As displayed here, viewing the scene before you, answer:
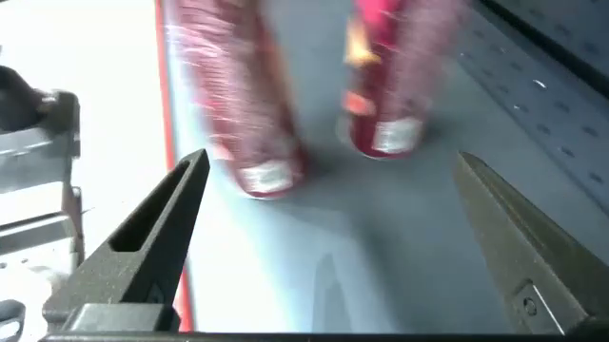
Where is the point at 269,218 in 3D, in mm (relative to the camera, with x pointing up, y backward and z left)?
(-37, -242, 26)

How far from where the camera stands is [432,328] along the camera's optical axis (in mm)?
197

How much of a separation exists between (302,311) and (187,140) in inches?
7.23

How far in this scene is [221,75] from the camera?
14.3 centimetres

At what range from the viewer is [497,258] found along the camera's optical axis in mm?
92

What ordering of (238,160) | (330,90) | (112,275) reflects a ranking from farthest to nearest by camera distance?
1. (330,90)
2. (238,160)
3. (112,275)

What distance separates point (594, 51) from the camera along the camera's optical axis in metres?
0.217

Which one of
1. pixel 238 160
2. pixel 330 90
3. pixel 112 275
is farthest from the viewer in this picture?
pixel 330 90

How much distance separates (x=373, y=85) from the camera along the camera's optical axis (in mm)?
198

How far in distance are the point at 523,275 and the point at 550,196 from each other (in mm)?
203

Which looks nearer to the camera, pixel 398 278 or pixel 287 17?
pixel 398 278

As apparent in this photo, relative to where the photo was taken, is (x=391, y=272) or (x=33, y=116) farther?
(x=33, y=116)

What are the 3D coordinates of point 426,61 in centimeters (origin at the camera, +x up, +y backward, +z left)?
(6.3, -17.6, -7.1)

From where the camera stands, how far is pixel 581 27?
0.220 metres

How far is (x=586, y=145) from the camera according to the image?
0.724ft

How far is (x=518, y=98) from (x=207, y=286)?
29.3cm

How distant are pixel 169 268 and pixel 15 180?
0.516 m

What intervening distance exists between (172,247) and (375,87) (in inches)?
6.13

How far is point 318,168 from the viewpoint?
263 mm

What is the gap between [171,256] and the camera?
9.1 cm

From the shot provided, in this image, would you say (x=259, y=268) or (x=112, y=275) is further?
(x=259, y=268)

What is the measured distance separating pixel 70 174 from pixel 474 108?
1.768 ft

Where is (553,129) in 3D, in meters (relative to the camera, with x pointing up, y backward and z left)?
(0.033, -0.241, -0.196)
